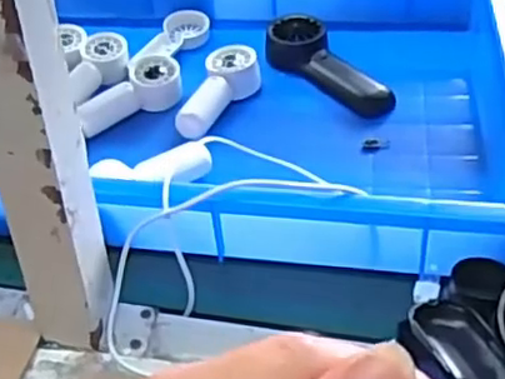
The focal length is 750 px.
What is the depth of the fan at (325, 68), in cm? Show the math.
Endpoints: (267, 28), (395, 100)
True size: about 13.8 cm
Apparent size = sqrt((395 - 267)^2 + (100 - 28)^2) = 147 px
Distance from the camera = focal length * true size / apparent size = 750 * 13.8 / 147 = 70.4 cm
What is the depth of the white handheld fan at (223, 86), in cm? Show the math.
Endpoints: (174, 122), (257, 55)
True size: about 9.6 cm
Apparent size = sqrt((257 - 174)^2 + (122 - 55)^2) = 107 px
Distance from the camera = focal length * true size / apparent size = 750 * 9.6 / 107 = 67.3 cm
